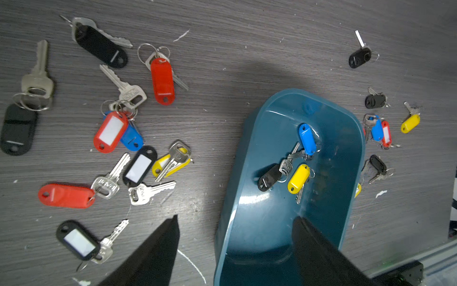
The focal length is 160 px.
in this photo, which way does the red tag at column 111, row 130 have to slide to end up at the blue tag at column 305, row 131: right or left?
right

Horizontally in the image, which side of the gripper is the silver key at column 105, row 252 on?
left

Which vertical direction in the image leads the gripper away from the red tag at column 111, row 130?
down

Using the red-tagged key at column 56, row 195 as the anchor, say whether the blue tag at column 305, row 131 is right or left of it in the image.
right

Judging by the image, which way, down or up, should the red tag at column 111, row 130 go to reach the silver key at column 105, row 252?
down

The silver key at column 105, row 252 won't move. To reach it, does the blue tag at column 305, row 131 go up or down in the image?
down

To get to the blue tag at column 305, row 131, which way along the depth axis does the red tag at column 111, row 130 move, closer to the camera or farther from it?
farther

